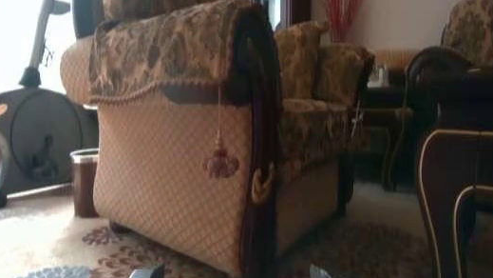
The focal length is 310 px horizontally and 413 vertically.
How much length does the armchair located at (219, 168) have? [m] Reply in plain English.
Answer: Probably 1.414 m.
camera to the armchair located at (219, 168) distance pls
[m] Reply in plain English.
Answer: It's about 0.778 m away.
